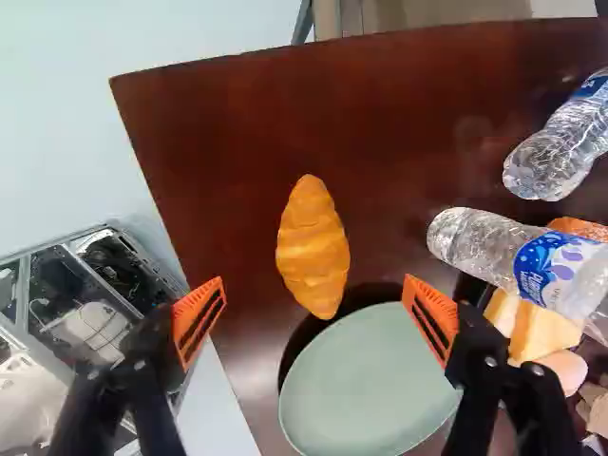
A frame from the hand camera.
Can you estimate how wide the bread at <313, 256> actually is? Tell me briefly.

The real width of the bread at <313, 256> is roughly 0.064 metres.

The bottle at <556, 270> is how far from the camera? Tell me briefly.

The bottle at <556, 270> sits 0.140 metres from the camera.

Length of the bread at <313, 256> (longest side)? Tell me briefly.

The longest visible dimension of the bread at <313, 256> is 0.130 metres.

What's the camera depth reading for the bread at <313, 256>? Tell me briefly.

The distance between the lens and the bread at <313, 256> is 0.194 metres.

